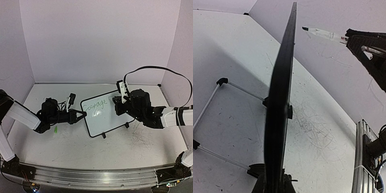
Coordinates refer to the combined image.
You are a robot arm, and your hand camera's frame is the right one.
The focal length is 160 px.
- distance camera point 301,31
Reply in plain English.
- Along the camera's viewing axis, point 301,31 is 27.2 inches out.
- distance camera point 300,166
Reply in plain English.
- Along the camera's viewing axis, point 300,166 is 11.9 inches out.
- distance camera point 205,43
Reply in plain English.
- Along the camera's viewing axis, point 205,43 is 13.8 inches out.
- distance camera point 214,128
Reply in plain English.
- Along the camera's viewing axis, point 214,128 is 9.1 inches out.
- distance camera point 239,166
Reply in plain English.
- Along the camera's viewing axis, point 239,166 is 8.6 inches out.
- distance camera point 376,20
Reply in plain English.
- Along the camera's viewing axis, point 376,20 is 22.1 inches out.
